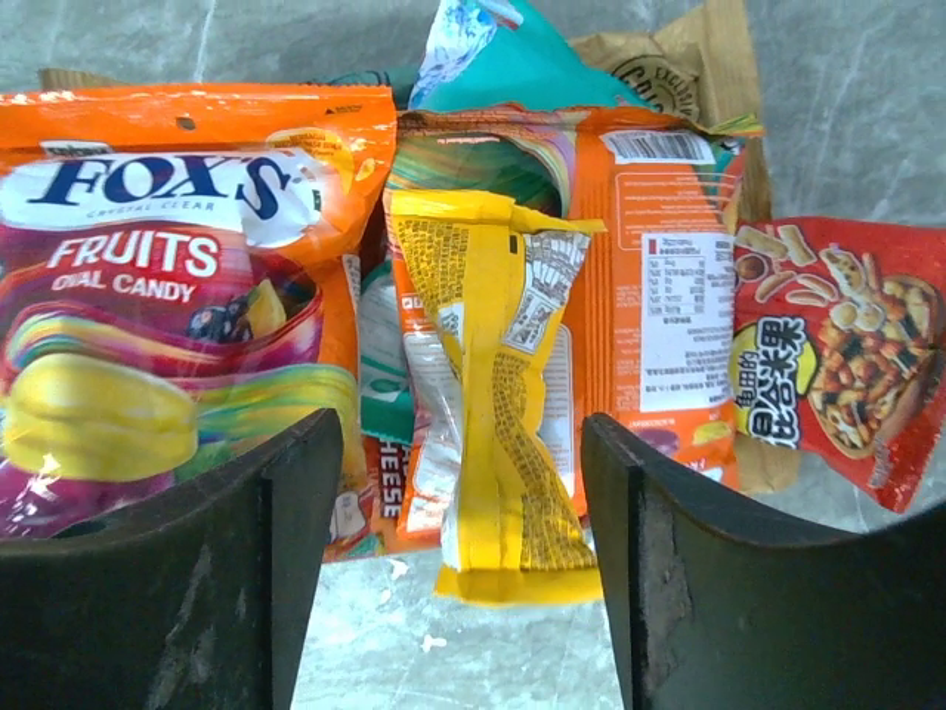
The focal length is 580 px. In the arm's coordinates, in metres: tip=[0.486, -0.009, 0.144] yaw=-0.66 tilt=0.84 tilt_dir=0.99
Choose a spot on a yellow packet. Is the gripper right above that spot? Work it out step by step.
Yellow packet: pixel (503, 400)
Where the gripper would land: (477, 408)
Gap right in the picture ≈ 0.007 m
Gap up in the picture ≈ 0.001 m
Picture right, in the arm's axes = (cos(yaw), sin(yaw)) = (cos(-0.66), sin(-0.66)) = (0.790, -0.613)
Picture up, in the arm's axes = (-sin(yaw), cos(yaw)) = (0.613, 0.790)
Move = gap right × picture right + gap up × picture up = 0.007 × (0.790, -0.613) + 0.001 × (0.613, 0.790) = (0.006, -0.004) m
New position = tip + move = (0.486, -0.009) + (0.006, -0.004) = (0.492, -0.013) m
Distance to move = √(0.006² + (-0.004)²) = 0.007 m
Lined up (within 0.02 m)? 0.007 < 0.02, so yes
